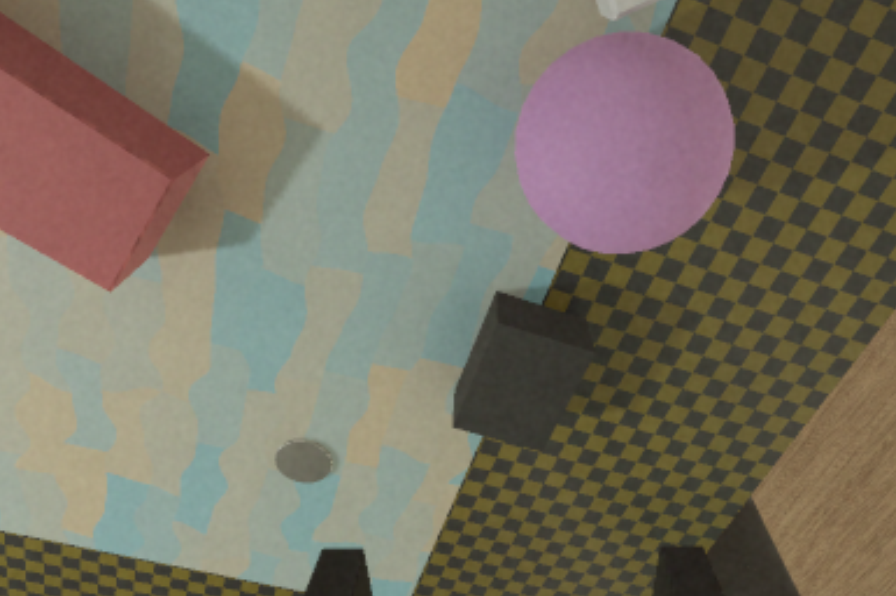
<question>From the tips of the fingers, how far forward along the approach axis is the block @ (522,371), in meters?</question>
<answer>approximately 0.090 meters</answer>
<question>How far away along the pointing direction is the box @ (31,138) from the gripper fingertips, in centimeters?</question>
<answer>approximately 8.2 centimeters</answer>
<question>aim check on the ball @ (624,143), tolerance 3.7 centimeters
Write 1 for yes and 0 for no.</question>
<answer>0</answer>
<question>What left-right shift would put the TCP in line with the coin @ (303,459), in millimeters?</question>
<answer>left 84 millimeters</answer>
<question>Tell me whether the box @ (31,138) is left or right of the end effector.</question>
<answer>left</answer>
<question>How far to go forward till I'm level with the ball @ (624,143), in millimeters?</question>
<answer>approximately 57 millimeters</answer>
